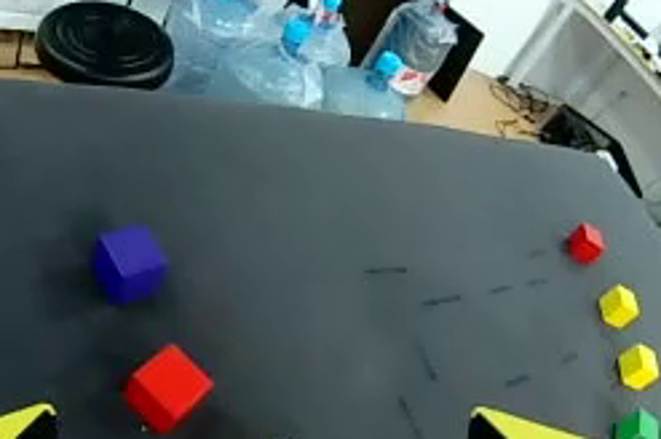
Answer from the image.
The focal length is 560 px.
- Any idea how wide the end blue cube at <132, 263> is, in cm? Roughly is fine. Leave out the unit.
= 4
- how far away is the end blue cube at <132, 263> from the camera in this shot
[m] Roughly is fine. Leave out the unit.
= 0.30
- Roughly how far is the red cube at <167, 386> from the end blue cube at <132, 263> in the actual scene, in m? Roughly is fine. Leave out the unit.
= 0.07
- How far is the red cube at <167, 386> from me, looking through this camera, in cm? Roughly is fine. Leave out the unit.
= 26
